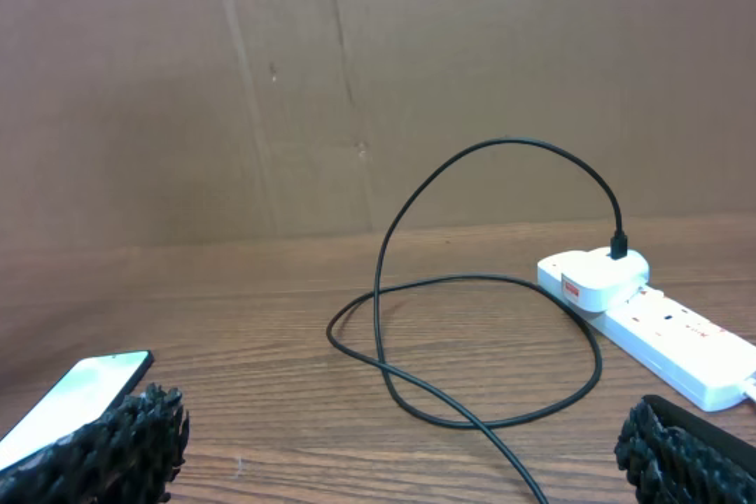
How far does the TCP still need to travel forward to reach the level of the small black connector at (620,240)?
28 cm
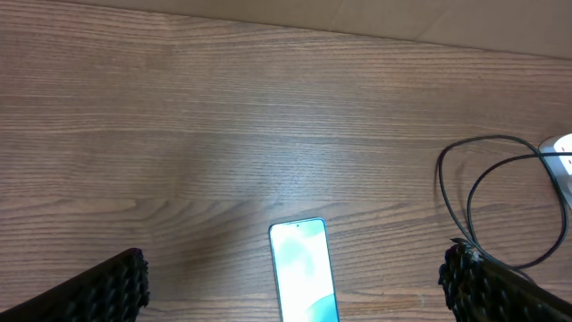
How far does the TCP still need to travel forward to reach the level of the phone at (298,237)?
23 cm
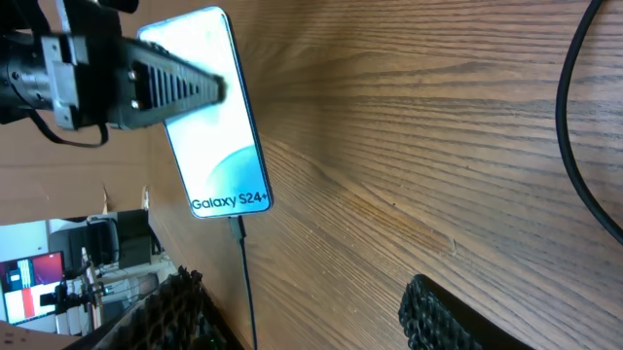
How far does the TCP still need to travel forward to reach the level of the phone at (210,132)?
17 cm
